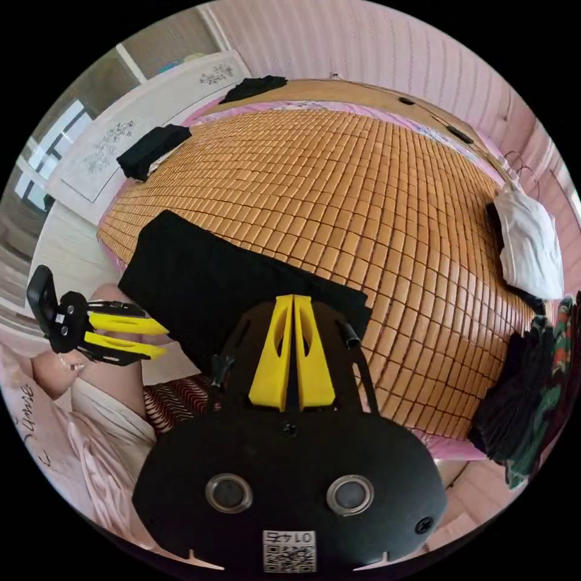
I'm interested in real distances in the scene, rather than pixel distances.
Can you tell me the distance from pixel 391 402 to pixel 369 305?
0.516ft

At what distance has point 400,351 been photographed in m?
0.22

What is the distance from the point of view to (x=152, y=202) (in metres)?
0.44

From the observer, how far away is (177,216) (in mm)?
361

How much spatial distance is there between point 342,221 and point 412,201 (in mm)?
176

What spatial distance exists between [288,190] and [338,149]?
20.5cm

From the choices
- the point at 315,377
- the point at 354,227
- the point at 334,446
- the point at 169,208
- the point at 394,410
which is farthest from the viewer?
the point at 169,208

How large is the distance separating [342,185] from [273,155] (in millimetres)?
231

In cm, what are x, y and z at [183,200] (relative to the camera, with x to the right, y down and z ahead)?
(-30.6, -27.3, 38.7)

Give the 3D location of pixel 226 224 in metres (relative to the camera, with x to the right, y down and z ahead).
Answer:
(-0.135, -0.150, 0.328)

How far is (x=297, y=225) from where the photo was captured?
0.968 feet

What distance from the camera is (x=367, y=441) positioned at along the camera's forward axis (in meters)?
0.04

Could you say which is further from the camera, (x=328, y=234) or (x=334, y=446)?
(x=328, y=234)

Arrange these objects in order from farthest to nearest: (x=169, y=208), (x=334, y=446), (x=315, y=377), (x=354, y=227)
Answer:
(x=169, y=208) → (x=354, y=227) → (x=315, y=377) → (x=334, y=446)

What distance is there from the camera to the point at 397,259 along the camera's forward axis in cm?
24.7

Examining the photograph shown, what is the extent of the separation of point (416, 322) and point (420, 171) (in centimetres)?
39.3

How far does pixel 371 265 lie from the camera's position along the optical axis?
0.831 feet

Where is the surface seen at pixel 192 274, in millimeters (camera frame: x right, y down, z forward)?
(-193, -42, 300)

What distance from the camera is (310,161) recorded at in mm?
341

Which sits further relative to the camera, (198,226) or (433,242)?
(198,226)

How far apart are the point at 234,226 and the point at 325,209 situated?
0.19m

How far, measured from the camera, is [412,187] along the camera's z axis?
277 millimetres

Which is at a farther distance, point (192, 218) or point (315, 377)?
point (192, 218)
